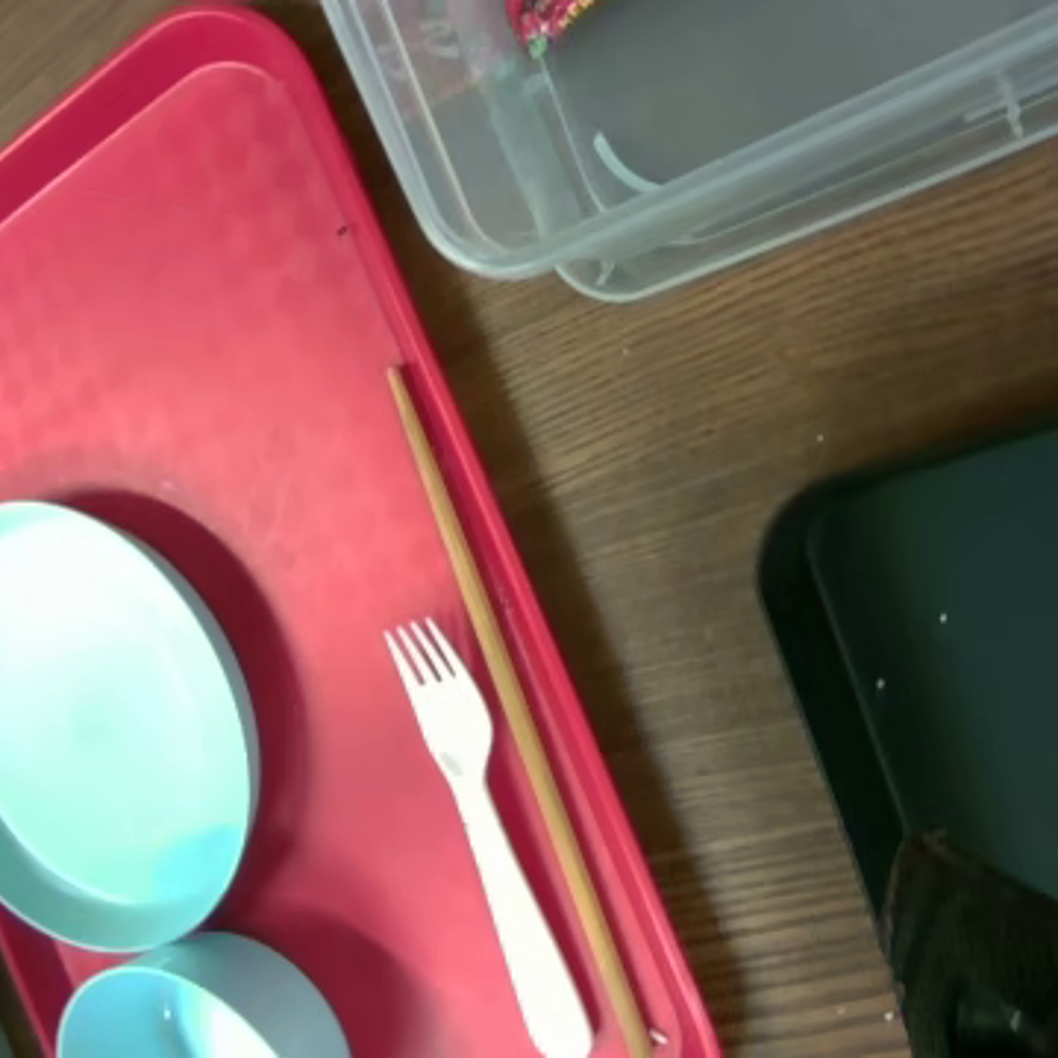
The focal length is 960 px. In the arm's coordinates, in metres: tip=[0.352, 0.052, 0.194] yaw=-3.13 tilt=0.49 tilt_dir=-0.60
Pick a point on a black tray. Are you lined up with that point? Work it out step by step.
Black tray: pixel (1000, 571)
Where the gripper would land: (709, 546)
Gap right in the picture: about 0.074 m
Gap up in the picture: about -0.001 m
Picture right, in the arm's axes = (cos(yaw), sin(yaw)) = (cos(-3.13), sin(-3.13)) = (-1.000, -0.012)
Picture up, in the arm's axes = (-sin(yaw), cos(yaw)) = (0.012, -1.000)
Move = gap right * picture right + gap up * picture up = 0.074 * (-1.000, -0.012) + (-0.001) * (0.012, -1.000) = (-0.074, 0.000) m
Target = tip + move = (0.352, 0.052) + (-0.074, 0.000) = (0.278, 0.052) m
Length of the move = sqrt((-0.074)^2 + 0.000^2) = 0.074 m
Lined up (within 0.02 m)? 0.074 >= 0.02, so no
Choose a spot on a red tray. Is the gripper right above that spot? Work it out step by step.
Red tray: pixel (113, 348)
Where the gripper would land: (709, 546)
Gap right in the picture: about -0.219 m
Gap up in the picture: about 0.059 m
Picture right, in the arm's axes = (cos(yaw), sin(yaw)) = (cos(-3.13), sin(-3.13)) = (-1.000, -0.012)
Picture up, in the arm's axes = (-sin(yaw), cos(yaw)) = (0.012, -1.000)
Move = gap right * picture right + gap up * picture up = -0.219 * (-1.000, -0.012) + 0.059 * (0.012, -1.000) = (0.220, -0.056) m
Target = tip + move = (0.352, 0.052) + (0.220, -0.056) = (0.572, -0.004) m
Length of the move = sqrt(0.220^2 + (-0.056)^2) = 0.227 m
Lined up (within 0.02 m)? 0.227 >= 0.02, so no
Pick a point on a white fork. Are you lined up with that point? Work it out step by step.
White fork: pixel (445, 695)
Where the gripper would land: (709, 546)
Gap right in the picture: about -0.082 m
Gap up in the picture: about -0.055 m
Picture right, in the arm's axes = (cos(yaw), sin(yaw)) = (cos(-3.13), sin(-3.13)) = (-1.000, -0.012)
Picture up, in the arm's axes = (-sin(yaw), cos(yaw)) = (0.012, -1.000)
Move = gap right * picture right + gap up * picture up = -0.082 * (-1.000, -0.012) + (-0.055) * (0.012, -1.000) = (0.081, 0.056) m
Target = tip + move = (0.352, 0.052) + (0.081, 0.056) = (0.433, 0.108) m
Length of the move = sqrt(0.081^2 + 0.056^2) = 0.098 m
Lined up (within 0.02 m)? 0.098 >= 0.02, so no
